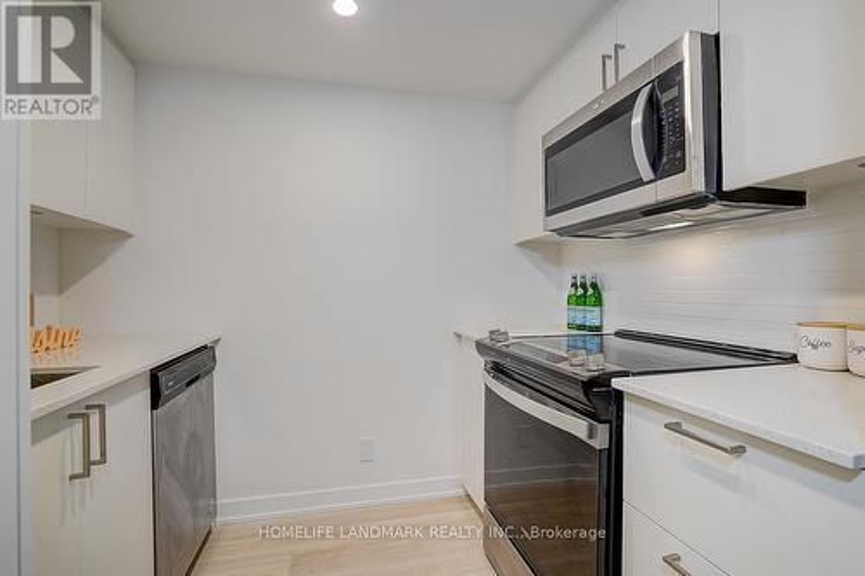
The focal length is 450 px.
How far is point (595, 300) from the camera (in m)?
2.19
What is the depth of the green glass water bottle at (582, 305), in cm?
225.8
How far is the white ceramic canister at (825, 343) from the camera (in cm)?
112.8
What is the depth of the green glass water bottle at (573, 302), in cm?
232.3
